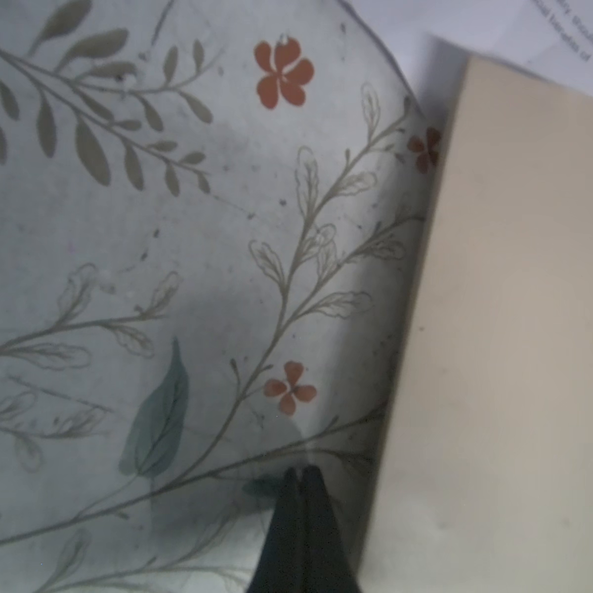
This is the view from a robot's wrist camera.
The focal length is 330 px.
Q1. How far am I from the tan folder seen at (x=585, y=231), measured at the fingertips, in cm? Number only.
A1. 11.0

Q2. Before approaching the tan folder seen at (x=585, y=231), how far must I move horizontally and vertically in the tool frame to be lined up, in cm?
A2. 8.6 to the right / 6.0 up

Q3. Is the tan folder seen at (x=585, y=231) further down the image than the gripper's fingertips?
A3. no

